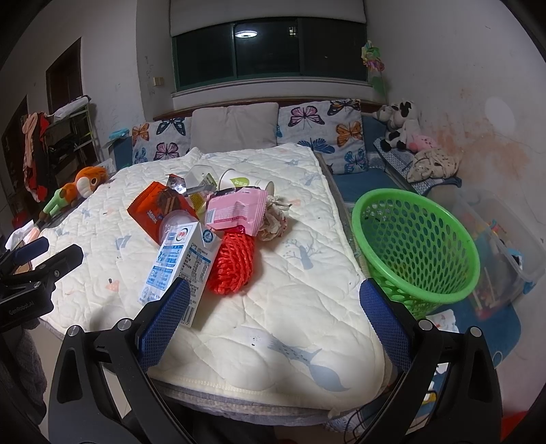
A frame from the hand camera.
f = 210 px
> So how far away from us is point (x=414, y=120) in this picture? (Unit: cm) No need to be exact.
I'd say 99 cm.
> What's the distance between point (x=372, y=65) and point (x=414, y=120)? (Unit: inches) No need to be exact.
Around 20 in, point to point.
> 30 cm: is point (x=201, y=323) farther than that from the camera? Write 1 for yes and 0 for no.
0
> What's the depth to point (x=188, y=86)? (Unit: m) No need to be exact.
Around 1.82 m.
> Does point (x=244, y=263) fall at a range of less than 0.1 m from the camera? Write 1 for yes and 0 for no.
0
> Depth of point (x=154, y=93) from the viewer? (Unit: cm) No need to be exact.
Approximately 144 cm.
